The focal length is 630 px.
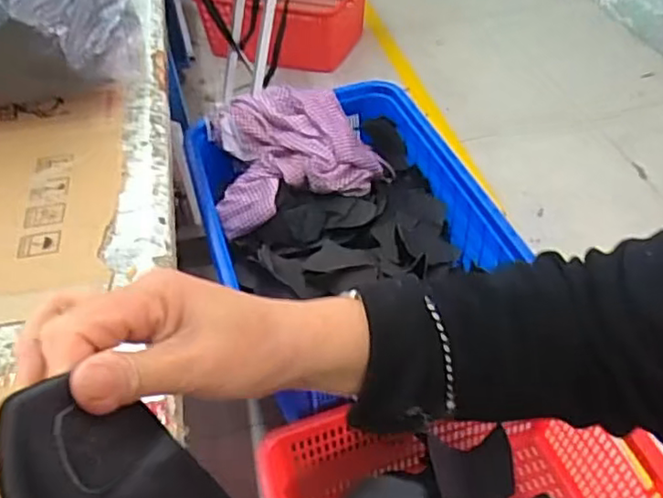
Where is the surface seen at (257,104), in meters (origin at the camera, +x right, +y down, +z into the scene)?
(-0.163, -0.321, 1.413)

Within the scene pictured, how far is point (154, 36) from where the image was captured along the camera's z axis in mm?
970

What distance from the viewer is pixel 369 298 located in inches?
13.73

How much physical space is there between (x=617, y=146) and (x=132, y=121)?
5.188ft

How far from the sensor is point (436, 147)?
51.84 inches

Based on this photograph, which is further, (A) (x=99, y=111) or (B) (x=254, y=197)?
(B) (x=254, y=197)

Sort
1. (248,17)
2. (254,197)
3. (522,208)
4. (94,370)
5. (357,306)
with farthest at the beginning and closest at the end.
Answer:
(248,17), (522,208), (254,197), (357,306), (94,370)

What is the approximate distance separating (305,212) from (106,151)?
62.8 centimetres

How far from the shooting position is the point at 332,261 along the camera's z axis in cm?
121.1

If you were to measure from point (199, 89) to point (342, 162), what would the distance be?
1.110 metres

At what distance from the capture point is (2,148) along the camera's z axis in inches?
29.43

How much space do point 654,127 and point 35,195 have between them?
72.71 inches

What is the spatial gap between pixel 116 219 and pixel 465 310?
1.357 ft

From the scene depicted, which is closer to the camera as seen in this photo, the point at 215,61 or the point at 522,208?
the point at 522,208

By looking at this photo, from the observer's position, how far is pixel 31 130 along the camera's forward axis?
779 millimetres

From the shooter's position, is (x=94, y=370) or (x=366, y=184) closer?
(x=94, y=370)

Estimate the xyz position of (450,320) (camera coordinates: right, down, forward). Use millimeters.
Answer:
(67, 40, 356)

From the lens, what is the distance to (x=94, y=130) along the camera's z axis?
77.7cm

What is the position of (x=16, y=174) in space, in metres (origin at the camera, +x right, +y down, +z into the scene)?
(-0.350, -0.082, 0.708)

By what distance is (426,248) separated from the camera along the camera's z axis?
127.2cm

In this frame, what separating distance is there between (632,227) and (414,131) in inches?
27.77

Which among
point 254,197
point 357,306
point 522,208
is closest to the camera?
point 357,306

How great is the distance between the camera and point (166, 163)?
72.9 centimetres
